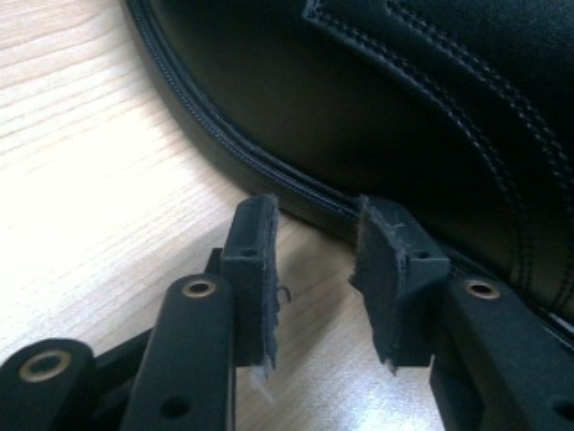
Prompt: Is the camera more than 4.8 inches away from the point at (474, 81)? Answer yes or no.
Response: no

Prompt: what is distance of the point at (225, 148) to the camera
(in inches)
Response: 4.4 inches

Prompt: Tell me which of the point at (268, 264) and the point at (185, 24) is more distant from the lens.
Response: the point at (185, 24)

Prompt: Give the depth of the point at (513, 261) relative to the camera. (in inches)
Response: 3.4 inches

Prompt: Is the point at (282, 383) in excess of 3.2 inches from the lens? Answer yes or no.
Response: yes

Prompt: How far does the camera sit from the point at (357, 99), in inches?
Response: 3.3 inches

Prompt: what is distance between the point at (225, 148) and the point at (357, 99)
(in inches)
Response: 1.7 inches

